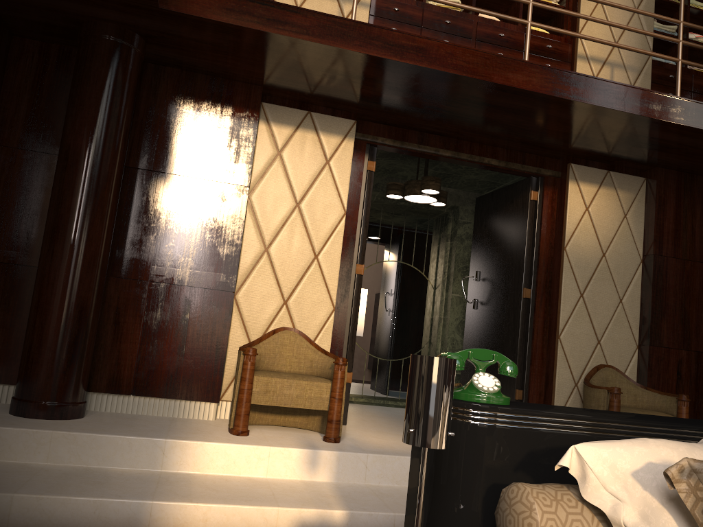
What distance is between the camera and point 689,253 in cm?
415

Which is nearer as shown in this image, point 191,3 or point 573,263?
point 191,3

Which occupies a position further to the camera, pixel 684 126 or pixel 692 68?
pixel 692 68

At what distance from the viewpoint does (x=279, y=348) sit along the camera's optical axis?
3.37 m

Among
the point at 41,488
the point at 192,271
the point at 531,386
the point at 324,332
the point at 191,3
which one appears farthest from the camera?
the point at 531,386

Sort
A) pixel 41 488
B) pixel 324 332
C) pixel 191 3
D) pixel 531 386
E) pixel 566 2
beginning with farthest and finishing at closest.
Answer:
pixel 566 2
pixel 531 386
pixel 324 332
pixel 191 3
pixel 41 488

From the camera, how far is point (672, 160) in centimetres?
401

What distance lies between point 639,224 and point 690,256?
15.9 inches

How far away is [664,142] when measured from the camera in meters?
3.73

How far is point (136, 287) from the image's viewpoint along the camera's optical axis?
328 cm

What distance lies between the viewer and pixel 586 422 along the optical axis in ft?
4.80

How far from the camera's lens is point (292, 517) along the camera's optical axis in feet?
7.46

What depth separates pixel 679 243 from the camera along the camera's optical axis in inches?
163

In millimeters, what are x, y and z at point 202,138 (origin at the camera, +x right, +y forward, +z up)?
(-842, 3448, 706)

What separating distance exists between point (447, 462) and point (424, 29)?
3.29m

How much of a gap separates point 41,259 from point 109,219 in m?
0.36

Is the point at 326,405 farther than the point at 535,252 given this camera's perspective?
No

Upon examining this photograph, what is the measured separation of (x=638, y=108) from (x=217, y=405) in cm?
286

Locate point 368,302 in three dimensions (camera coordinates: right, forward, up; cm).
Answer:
(16, 566, -36)

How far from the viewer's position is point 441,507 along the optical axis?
4.63 ft

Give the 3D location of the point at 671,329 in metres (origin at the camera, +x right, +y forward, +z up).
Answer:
(2.12, 4.05, -0.44)

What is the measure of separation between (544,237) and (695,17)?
2323mm

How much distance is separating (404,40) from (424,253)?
297 centimetres
